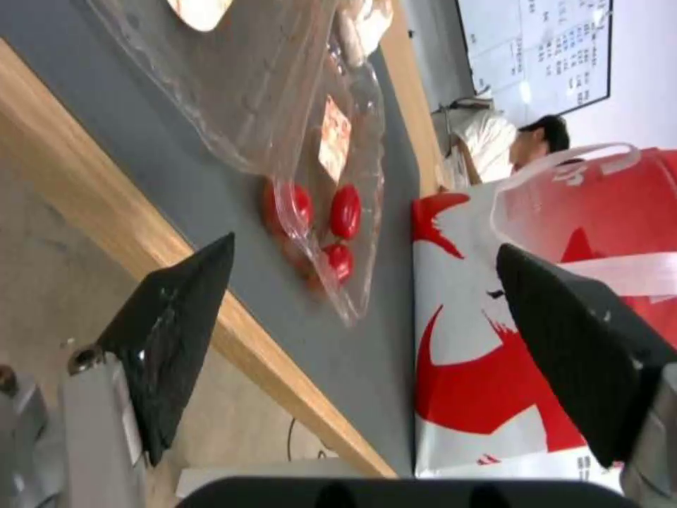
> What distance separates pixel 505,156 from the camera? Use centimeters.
216.6
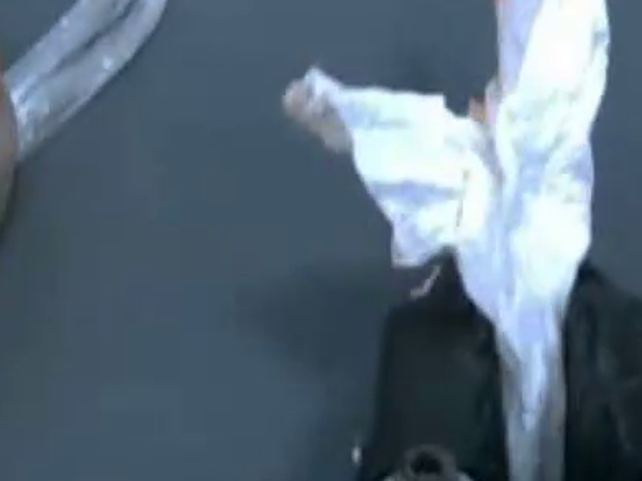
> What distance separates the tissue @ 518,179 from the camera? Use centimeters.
11.4
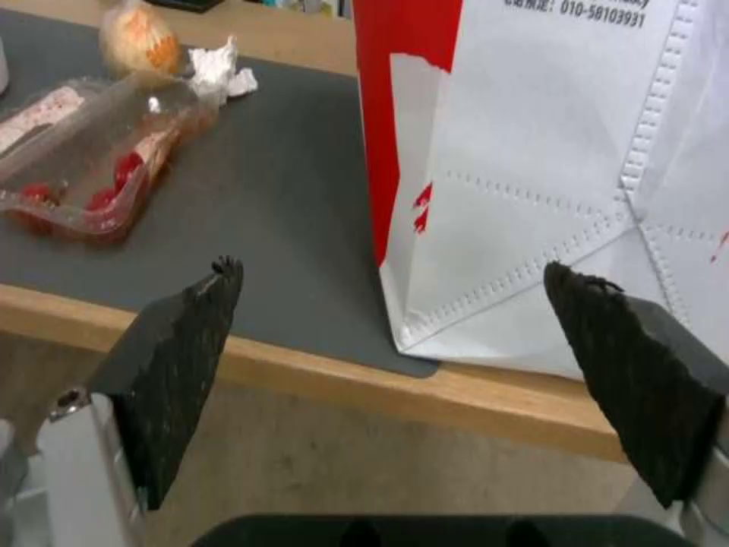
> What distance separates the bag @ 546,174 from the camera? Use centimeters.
17.8
